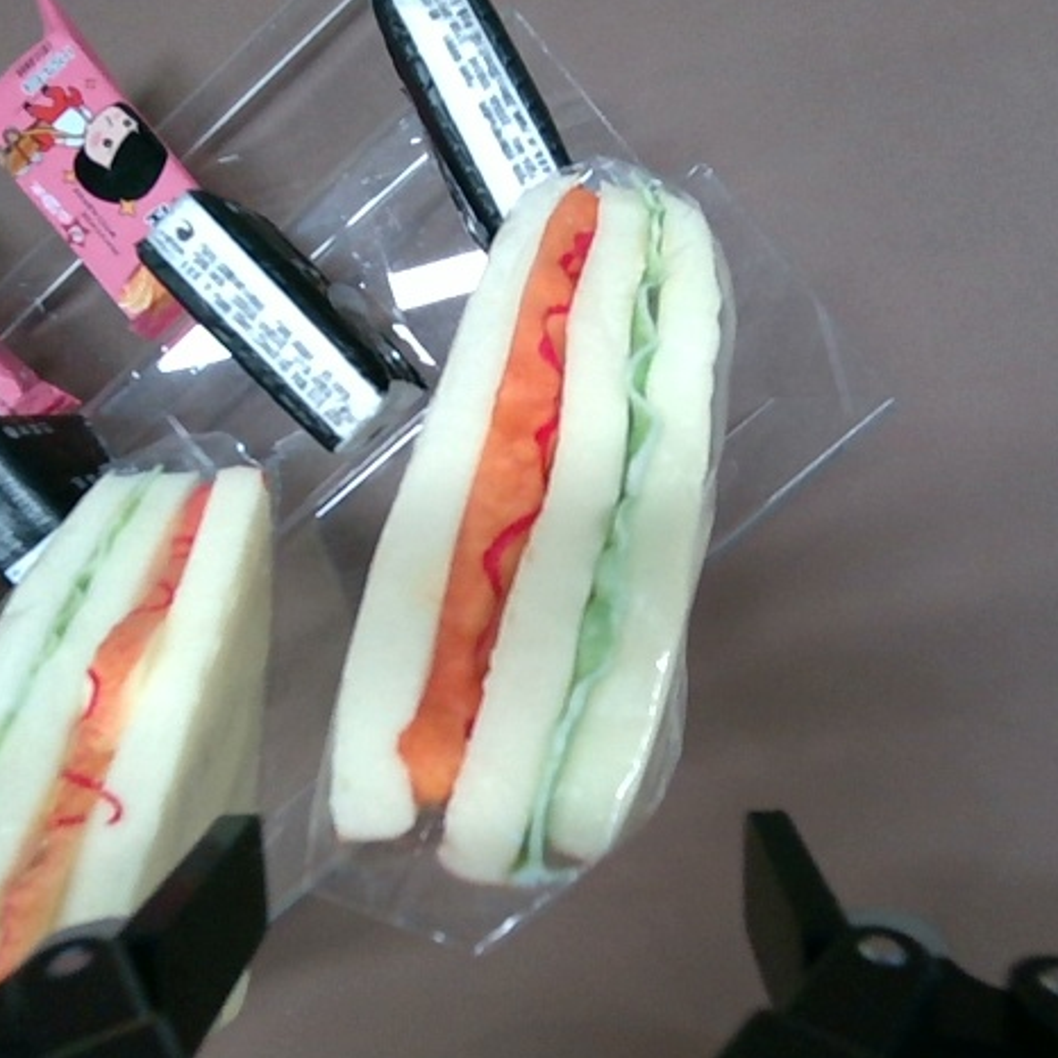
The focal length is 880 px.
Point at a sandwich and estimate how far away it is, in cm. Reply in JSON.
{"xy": [514, 661], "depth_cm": 13.3}
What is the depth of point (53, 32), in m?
0.29
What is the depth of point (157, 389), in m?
0.36
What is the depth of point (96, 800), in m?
0.17
